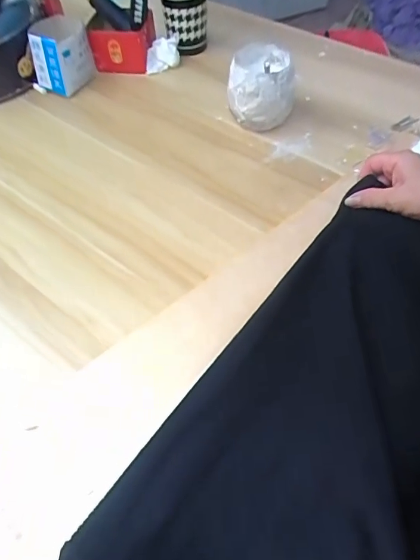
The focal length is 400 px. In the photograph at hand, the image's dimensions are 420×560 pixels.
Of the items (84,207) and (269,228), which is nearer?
(269,228)

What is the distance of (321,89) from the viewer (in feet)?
2.137

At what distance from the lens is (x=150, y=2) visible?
722 mm

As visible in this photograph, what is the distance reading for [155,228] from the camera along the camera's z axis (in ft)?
1.556

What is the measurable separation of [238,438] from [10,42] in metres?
0.658

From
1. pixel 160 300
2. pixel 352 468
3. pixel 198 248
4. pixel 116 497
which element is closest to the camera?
pixel 116 497

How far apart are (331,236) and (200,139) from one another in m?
0.253

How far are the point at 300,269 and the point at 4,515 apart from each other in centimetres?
32.1

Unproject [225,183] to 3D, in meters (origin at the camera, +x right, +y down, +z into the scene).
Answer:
(0.021, -0.124, 0.523)

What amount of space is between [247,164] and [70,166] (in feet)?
0.790

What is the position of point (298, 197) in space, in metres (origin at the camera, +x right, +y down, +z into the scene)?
(0.106, -0.098, 0.483)

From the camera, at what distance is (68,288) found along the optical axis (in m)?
0.430

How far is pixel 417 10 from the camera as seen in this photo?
2167mm

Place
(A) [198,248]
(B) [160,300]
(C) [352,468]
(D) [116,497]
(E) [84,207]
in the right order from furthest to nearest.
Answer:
(E) [84,207]
(A) [198,248]
(B) [160,300]
(C) [352,468]
(D) [116,497]

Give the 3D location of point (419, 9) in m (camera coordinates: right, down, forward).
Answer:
(1.110, -1.434, 2.161)

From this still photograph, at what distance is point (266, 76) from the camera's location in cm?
49.6

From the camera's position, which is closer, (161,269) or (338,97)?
(161,269)

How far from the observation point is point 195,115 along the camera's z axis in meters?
0.609

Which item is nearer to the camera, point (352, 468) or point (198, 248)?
point (352, 468)

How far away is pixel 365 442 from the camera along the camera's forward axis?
307mm

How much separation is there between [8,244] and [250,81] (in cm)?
35.1

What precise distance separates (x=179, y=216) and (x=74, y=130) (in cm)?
24.2

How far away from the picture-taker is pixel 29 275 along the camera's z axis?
1.454ft
